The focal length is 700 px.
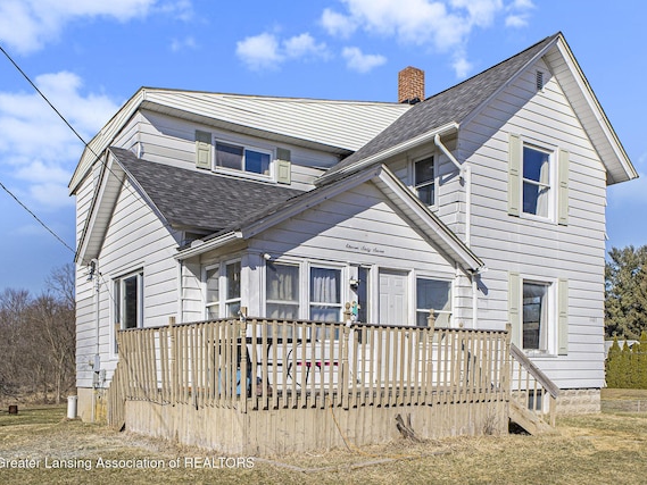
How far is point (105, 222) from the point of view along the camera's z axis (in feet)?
51.6

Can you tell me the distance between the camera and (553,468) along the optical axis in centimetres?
851

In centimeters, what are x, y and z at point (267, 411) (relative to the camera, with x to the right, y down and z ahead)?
(-69, 209, 869)

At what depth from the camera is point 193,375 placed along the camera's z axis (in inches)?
368

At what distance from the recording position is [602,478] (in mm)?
7975

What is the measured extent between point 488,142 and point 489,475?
27.9 ft

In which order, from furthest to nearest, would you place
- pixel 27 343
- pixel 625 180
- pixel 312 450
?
pixel 27 343, pixel 625 180, pixel 312 450

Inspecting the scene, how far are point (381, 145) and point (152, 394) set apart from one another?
8004 millimetres

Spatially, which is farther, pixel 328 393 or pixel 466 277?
pixel 466 277

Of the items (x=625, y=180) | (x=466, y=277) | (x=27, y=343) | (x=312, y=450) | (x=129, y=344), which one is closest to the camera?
(x=312, y=450)

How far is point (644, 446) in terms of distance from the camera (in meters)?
10.4

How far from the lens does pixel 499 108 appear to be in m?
15.1

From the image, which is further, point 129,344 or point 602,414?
point 602,414

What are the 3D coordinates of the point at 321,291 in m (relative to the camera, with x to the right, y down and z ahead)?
(-0.04, 0.82, 11.77)

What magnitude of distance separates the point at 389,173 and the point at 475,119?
141 inches

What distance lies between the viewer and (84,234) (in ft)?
52.6

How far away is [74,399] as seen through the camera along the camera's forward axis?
1706 cm

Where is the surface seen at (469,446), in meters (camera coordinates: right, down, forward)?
(2.02, 2.85, 9.80)

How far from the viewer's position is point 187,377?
9.71 m

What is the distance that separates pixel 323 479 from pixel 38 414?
1541cm

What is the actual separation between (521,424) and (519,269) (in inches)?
182

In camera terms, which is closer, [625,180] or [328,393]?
[328,393]

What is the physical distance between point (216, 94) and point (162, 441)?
29.6ft
